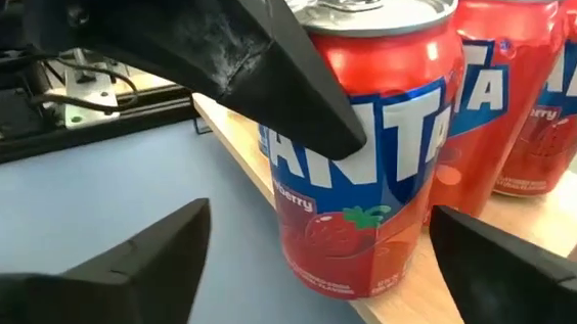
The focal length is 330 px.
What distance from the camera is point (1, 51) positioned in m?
0.298

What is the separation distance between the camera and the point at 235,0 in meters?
0.067

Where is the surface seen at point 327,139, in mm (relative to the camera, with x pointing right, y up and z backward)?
(10, 6, -83)

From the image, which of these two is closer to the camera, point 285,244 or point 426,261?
point 285,244

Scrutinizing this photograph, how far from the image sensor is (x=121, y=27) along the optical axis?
0.242 feet

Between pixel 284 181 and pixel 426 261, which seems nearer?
pixel 284 181

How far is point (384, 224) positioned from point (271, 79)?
0.064 metres

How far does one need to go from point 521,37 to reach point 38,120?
15.59 inches

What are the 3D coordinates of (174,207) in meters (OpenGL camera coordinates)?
(-0.091, -0.037, -0.265)

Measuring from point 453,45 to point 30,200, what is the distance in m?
0.321

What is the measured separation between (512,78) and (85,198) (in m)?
0.300

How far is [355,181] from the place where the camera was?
3.82 inches

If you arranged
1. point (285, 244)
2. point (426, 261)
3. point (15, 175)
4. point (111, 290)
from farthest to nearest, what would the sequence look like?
1. point (15, 175)
2. point (426, 261)
3. point (285, 244)
4. point (111, 290)

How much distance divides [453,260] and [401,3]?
0.075m

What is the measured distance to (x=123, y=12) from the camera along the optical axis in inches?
2.86

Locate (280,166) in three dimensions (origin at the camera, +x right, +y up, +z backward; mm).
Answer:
(-2, -1, -106)

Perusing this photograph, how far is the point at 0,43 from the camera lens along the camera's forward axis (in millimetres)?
283

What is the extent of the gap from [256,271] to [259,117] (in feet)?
0.517

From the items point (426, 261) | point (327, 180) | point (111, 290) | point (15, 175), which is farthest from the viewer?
point (15, 175)

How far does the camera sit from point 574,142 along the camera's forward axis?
18.0 cm

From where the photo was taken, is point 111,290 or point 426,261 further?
point 426,261

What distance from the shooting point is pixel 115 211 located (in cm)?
26.1

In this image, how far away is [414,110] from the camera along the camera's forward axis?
0.087 metres
